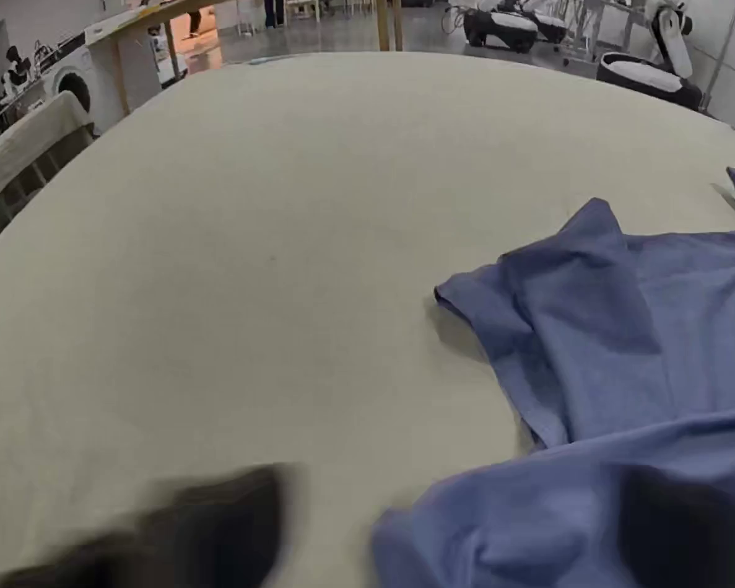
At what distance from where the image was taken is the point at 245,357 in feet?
0.639

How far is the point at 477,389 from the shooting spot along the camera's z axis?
165mm

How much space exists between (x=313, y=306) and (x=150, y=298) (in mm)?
135

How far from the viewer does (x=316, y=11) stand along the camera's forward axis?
4.677m

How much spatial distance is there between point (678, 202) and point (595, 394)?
0.285 meters

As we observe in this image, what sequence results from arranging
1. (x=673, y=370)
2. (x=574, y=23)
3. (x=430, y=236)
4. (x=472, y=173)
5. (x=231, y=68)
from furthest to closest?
(x=574, y=23), (x=231, y=68), (x=472, y=173), (x=430, y=236), (x=673, y=370)

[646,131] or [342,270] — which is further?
[646,131]

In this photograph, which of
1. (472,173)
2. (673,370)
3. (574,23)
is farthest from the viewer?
(574,23)

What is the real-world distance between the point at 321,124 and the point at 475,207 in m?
0.249

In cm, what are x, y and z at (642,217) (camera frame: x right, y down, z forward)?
(24.3, -7.4, 24.6)

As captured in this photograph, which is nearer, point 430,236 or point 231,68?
point 430,236

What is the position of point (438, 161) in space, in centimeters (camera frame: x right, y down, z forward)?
(6.4, -12.8, 31.9)

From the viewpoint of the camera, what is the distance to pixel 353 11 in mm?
5082

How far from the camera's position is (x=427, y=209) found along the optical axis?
266mm

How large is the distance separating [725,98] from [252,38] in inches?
244.15

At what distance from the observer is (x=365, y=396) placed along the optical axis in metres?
0.171

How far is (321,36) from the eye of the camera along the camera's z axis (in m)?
3.813

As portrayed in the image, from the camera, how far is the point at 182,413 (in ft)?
0.575

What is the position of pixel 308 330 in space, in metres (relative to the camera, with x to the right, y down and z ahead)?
(-0.034, 0.021, 0.202)

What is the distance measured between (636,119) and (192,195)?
0.658m

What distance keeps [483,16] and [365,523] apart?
12.148 feet

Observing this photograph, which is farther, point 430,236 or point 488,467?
point 430,236

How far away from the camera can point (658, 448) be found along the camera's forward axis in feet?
0.376
